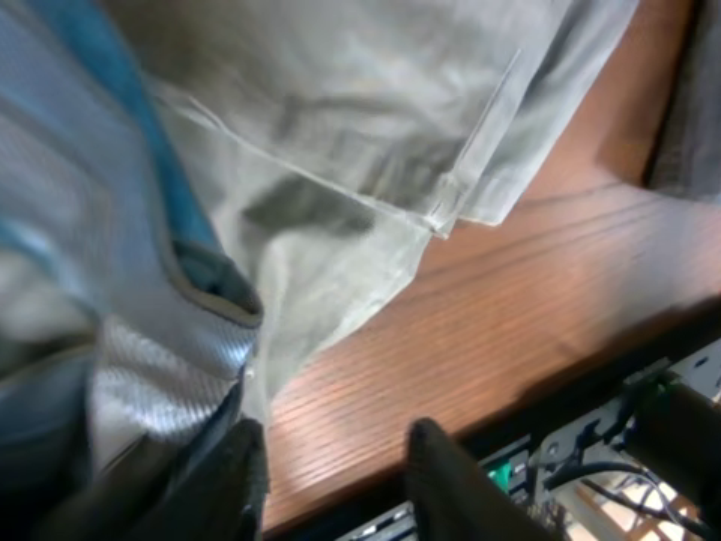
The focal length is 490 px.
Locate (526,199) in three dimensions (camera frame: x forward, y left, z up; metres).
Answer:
(0.255, -0.085, 0.037)

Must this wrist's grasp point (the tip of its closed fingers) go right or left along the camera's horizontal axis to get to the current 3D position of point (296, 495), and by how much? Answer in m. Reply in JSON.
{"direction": "left", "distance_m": 0.029}

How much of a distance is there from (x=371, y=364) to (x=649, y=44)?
21.5cm

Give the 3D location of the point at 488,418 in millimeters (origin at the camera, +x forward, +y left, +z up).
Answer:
(318, -82, -96)

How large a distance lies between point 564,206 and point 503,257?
45 mm

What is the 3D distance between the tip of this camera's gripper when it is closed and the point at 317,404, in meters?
0.152

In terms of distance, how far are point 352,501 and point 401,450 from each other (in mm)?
41

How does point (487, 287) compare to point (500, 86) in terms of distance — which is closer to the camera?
point (500, 86)

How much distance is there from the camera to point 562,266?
0.292 meters

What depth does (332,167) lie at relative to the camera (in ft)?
0.536

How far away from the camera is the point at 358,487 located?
0.284 metres

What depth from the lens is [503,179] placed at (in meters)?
0.187

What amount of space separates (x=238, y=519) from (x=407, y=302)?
0.177m

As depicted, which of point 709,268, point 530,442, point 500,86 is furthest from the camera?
point 709,268

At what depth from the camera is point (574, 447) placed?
1.081ft

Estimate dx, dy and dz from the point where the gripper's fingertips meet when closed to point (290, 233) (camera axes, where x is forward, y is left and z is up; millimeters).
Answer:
(85, 20, 47)

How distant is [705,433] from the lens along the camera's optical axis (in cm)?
31.2

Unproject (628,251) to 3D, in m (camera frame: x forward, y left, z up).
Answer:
(0.318, -0.171, 0.012)

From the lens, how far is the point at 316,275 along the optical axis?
191 millimetres

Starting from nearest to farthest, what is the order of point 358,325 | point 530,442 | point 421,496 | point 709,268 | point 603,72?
point 421,496, point 358,325, point 603,72, point 530,442, point 709,268

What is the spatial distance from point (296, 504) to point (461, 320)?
5.33 inches

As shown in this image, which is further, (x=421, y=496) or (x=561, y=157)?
(x=561, y=157)

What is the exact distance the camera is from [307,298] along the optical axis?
0.195 m

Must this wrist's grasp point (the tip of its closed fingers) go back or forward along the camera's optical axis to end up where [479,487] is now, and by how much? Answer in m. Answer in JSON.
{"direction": "back", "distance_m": 0.029}

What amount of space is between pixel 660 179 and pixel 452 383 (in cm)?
16.5

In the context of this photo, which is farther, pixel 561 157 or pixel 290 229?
pixel 561 157

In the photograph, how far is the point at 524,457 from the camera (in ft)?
1.054
